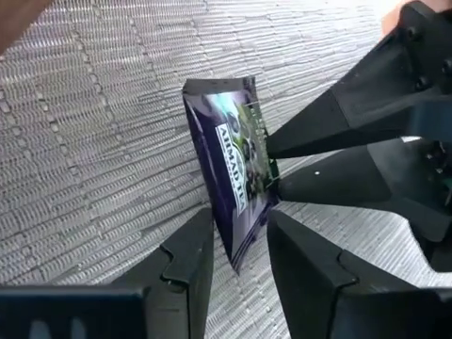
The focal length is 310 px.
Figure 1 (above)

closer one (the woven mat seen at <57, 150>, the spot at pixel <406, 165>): the woven mat seen at <57, 150>
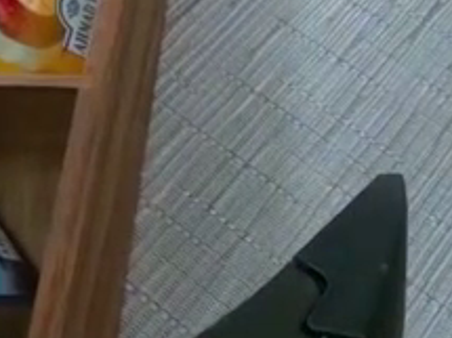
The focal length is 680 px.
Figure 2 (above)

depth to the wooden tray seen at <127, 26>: 9.4 inches
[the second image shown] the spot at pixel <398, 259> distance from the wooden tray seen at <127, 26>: 7.0 inches
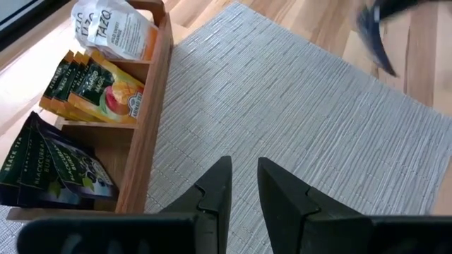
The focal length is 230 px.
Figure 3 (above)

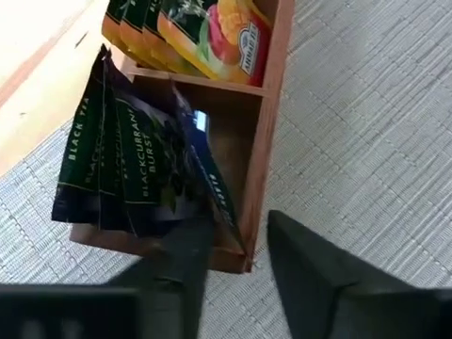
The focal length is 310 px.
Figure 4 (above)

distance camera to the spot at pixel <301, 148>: 7.6 inches
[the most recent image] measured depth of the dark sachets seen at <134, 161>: 4.6 inches
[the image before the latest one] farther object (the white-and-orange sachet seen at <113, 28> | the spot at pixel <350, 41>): the spot at pixel <350, 41>
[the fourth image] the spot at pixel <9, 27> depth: 8.3 inches
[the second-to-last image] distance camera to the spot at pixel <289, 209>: 2.7 inches
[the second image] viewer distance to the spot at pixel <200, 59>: 10.7 inches
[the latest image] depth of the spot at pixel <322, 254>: 2.9 inches
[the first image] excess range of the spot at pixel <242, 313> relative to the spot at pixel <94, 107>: 1.2 inches
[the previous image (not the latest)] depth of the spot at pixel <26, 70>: 11.3 inches
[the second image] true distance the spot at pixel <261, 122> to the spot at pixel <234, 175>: 0.9 inches
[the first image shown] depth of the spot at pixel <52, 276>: 3.9 inches
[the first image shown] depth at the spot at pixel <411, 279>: 9.8 inches
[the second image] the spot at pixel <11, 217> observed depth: 9.8 inches
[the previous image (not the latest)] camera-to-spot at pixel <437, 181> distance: 10.2 inches
